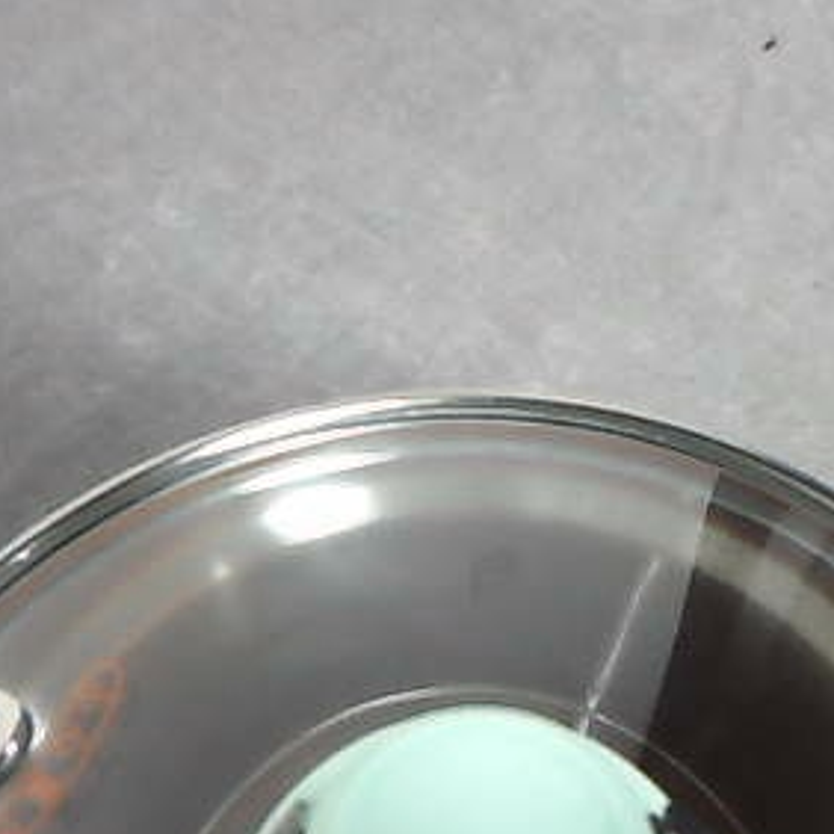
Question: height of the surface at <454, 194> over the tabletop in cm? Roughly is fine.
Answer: Measured up from the tabletop, the surface at <454, 194> is at 0 centimetres.

